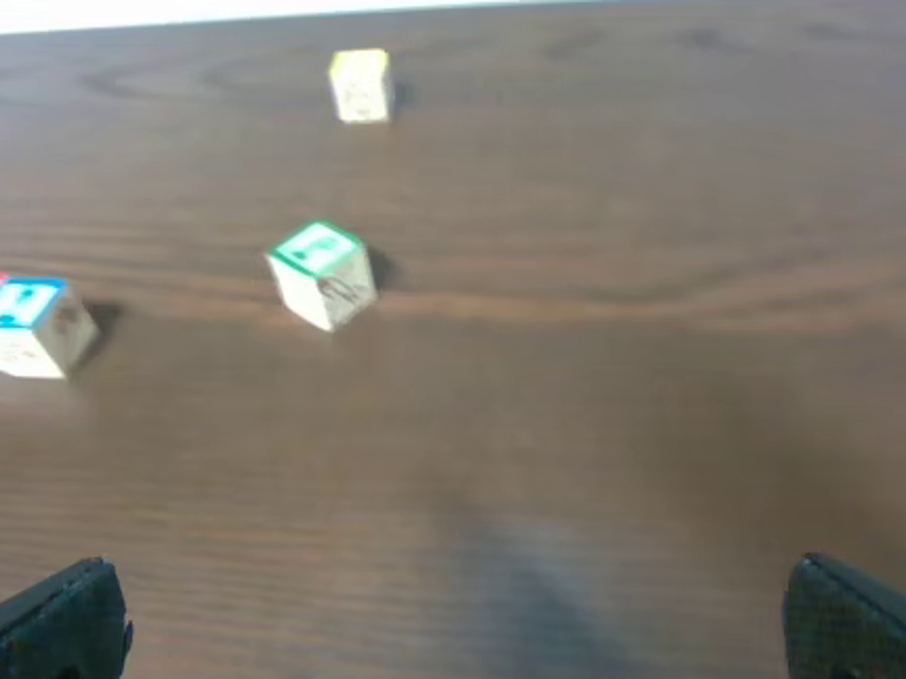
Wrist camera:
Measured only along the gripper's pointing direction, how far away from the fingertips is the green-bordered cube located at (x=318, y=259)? ~19.9 centimeters.
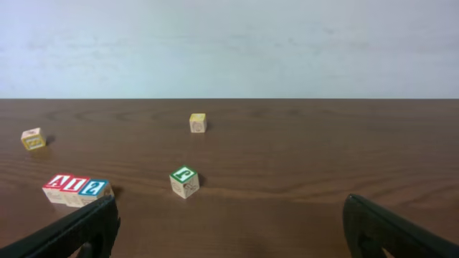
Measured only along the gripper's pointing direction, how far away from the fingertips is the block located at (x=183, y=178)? ~19.8 centimeters.
